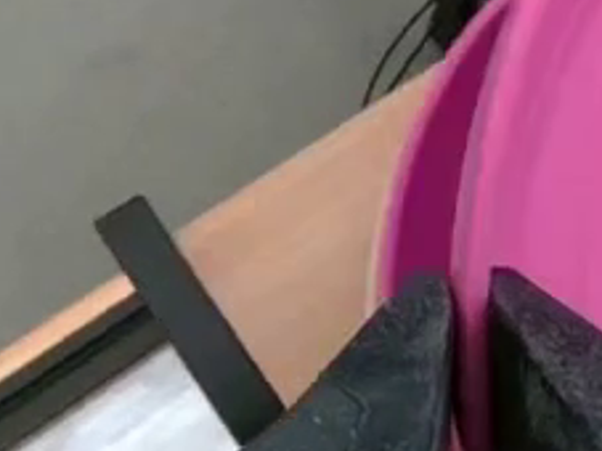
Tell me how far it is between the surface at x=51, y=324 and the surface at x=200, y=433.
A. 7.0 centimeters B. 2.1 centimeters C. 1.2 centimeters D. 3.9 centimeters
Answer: A. 7.0 centimeters
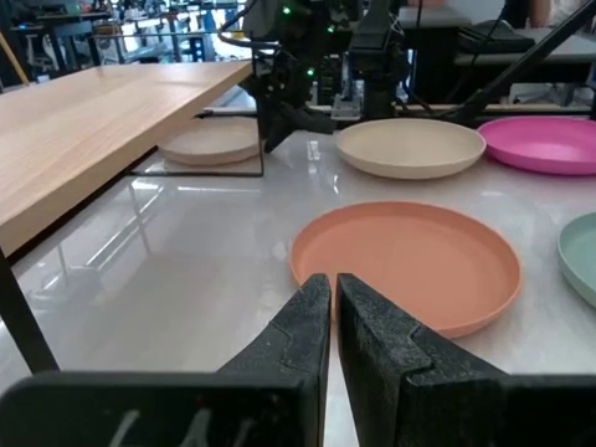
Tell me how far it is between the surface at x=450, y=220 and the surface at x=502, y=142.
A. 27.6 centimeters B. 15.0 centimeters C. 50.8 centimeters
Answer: A. 27.6 centimeters
